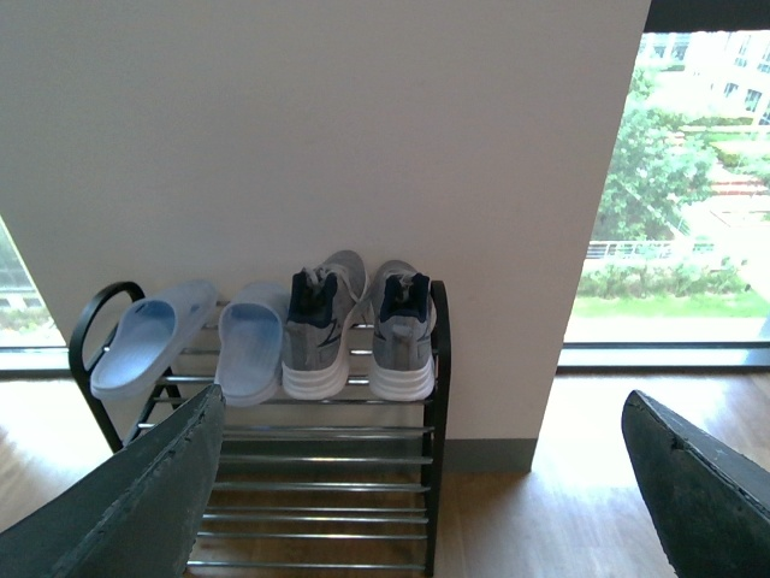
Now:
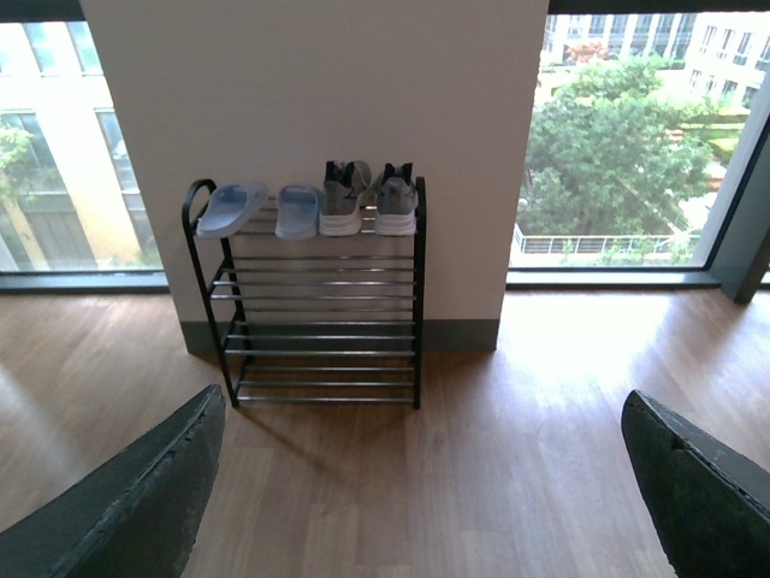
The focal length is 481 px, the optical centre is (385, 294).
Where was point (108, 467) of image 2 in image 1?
on the gripper
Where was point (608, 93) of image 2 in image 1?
hidden
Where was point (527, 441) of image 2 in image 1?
hidden
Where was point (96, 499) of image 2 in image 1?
on the gripper
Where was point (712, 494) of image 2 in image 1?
on the gripper
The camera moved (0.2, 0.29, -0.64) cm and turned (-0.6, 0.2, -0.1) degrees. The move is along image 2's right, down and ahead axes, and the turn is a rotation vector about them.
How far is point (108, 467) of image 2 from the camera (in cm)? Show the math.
Same point in image 1: it moves with the camera, so can't triangulate
Depth by eye ~ 7.4 cm
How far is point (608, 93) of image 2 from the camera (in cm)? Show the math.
Same point in image 1: hidden, so can't triangulate
Depth by eye ~ 144.5 cm
